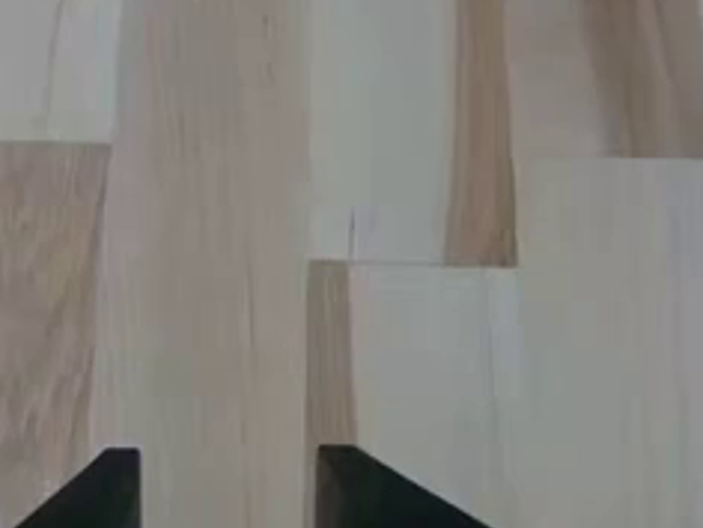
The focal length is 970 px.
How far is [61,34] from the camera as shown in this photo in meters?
0.22

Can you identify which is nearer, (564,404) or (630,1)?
(564,404)

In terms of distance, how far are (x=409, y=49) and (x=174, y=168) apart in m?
0.06

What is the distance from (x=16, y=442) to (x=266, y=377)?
5.3 cm

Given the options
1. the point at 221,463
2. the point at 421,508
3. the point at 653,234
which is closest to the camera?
the point at 421,508

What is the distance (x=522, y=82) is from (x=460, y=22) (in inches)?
0.78

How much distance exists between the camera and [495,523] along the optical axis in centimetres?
19.4

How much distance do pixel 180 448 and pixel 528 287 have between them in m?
0.08

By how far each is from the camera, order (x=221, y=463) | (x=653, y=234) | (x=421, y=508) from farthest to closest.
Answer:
(x=653, y=234), (x=221, y=463), (x=421, y=508)

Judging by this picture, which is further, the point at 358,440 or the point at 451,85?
the point at 451,85

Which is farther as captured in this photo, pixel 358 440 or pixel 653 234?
pixel 653 234

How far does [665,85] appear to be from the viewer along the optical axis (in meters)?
0.23

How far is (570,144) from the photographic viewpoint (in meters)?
0.22

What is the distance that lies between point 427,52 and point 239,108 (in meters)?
0.04

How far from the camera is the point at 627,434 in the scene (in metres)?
0.20

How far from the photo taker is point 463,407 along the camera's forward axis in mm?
200

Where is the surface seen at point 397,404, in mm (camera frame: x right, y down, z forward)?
(8, 28, 199)

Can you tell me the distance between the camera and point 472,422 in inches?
7.86

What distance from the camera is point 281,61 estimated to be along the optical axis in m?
0.22

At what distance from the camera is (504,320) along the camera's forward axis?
208mm

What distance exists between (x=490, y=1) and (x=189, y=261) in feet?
0.30

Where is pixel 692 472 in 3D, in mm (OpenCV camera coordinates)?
(65, 41, 202)

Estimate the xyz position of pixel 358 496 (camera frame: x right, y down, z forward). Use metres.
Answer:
(0.000, 0.022, 0.092)
